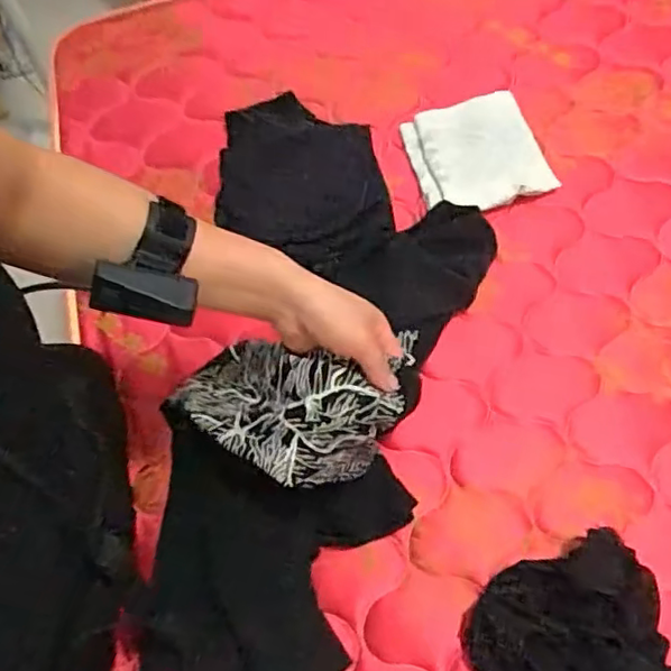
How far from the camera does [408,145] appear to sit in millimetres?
847

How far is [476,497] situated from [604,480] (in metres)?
0.132

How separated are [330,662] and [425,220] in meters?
0.487

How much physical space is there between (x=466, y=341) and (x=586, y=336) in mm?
135

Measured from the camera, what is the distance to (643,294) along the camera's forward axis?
0.759 metres

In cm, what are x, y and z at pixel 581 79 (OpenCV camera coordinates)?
(33.4, -34.8, 90.9)

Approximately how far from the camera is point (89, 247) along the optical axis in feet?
1.474

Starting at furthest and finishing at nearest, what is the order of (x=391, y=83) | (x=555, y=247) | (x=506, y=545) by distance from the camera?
(x=391, y=83) → (x=555, y=247) → (x=506, y=545)

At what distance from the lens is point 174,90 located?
2.931 ft

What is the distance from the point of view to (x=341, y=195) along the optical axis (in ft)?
2.711

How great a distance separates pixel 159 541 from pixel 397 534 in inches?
8.94

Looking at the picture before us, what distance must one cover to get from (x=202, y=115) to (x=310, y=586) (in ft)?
1.956

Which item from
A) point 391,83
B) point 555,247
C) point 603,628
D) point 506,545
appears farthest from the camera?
point 391,83

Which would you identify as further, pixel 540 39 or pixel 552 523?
pixel 540 39

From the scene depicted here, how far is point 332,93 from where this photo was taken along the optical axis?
904mm

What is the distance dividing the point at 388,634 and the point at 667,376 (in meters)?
0.395

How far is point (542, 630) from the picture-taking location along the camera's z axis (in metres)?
0.594

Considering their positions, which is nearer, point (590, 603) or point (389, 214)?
point (590, 603)

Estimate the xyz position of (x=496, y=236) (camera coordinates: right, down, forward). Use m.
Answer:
(0.192, -0.119, 0.801)

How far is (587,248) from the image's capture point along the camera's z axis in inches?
31.12

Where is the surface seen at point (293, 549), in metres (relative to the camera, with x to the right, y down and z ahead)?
(-0.040, 0.205, 0.644)

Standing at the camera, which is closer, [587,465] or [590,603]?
[590,603]

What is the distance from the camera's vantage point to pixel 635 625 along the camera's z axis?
1.903 ft
